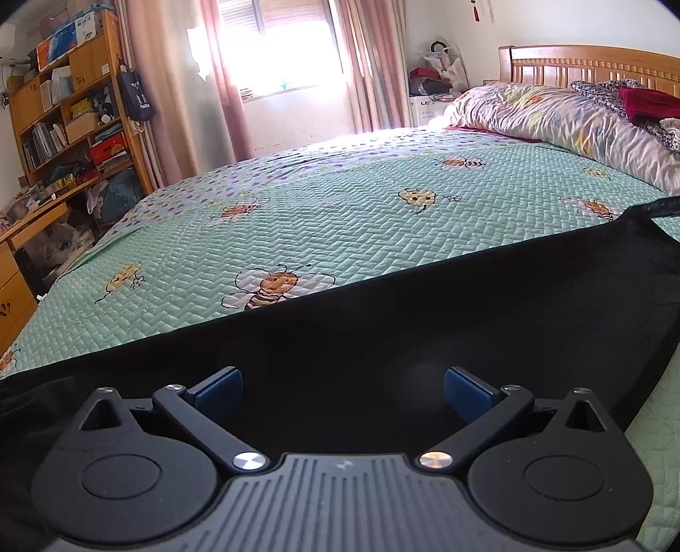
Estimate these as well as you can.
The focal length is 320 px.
Query: Which of the spot at pixel (250, 263) and the spot at pixel (330, 89) is the camera farther from?
Result: the spot at pixel (330, 89)
Query: Where along the depth axis is the spot at pixel (307, 122), counting from the camera in feet? Roughly is fine.
Result: roughly 7 feet
Query: What depth does the camera see the spot at pixel (160, 157) at in feet? Roughly is fine.
Result: roughly 6 feet
Query: which one closer to camera, the spot at pixel (159, 255) or the spot at pixel (418, 45)?
Result: the spot at pixel (159, 255)
Query: What's the z-distance of the spot at pixel (198, 132) from the camera in feet? Roughly is fine.
Result: roughly 6 feet
Query: Not the pixel distance, the real one: how far is the spot at pixel (418, 45) from the spot at pixel (160, 157) in feet? Roughly is fine.
Result: roughly 7 feet
